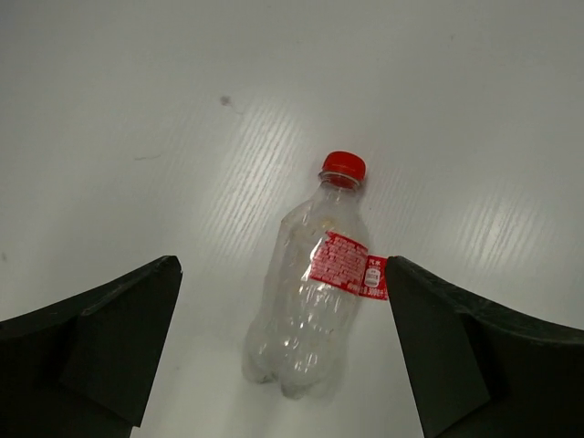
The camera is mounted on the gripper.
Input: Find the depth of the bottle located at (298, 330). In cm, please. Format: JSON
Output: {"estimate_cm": 20.6}
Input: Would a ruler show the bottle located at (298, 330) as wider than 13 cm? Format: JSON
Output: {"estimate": false}
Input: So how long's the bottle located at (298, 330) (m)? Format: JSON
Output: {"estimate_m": 0.154}
